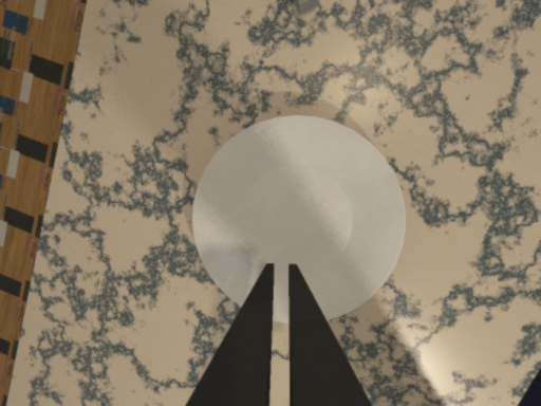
* **sensor-to-spot at pixel column 302, row 20 distance:** 25cm.
* **the plate at column 300, row 213 distance from the spot at pixel column 526, row 374:** 30cm.
* **range to the spot at pixel column 331, row 183:** 26cm.
* **the plate at column 300, row 213 range from camera:** 27cm.
* **distance from camera to the spot at pixel column 383, row 143:** 25cm.
* **the spot at pixel column 157, row 205 z-depth:** 29cm.
